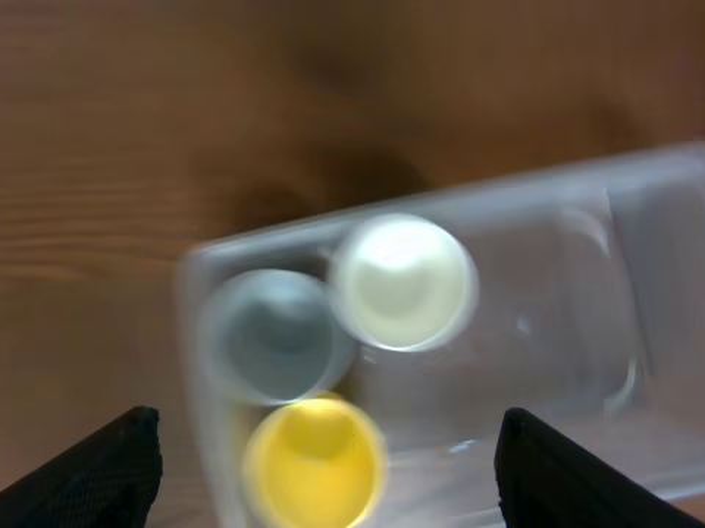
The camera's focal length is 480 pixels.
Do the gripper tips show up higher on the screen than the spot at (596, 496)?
yep

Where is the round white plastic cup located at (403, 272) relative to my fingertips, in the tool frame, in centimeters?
right 4.9cm, down 5.7cm and forward 18.2cm

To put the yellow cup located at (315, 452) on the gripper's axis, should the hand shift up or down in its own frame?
down

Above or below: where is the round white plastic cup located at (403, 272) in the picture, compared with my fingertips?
above

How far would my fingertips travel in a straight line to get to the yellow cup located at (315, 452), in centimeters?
22.9cm

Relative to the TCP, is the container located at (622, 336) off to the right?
yep

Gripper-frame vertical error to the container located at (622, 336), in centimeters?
down 14.1cm

